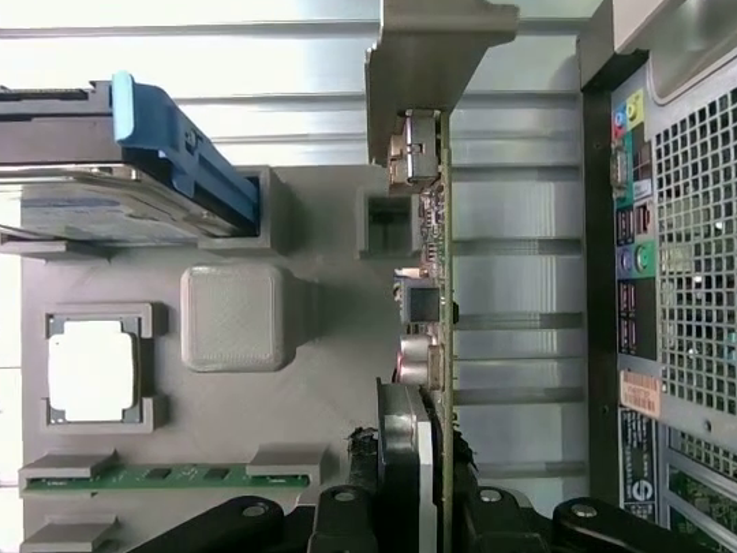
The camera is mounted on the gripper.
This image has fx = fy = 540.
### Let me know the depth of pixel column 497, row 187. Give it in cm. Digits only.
29.0

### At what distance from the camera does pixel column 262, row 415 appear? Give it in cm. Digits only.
28.2

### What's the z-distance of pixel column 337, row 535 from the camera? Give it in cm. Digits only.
8.9

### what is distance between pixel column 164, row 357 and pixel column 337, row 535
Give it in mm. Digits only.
219

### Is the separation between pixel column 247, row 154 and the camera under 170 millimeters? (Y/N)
N

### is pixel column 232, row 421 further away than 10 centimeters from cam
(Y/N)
Y

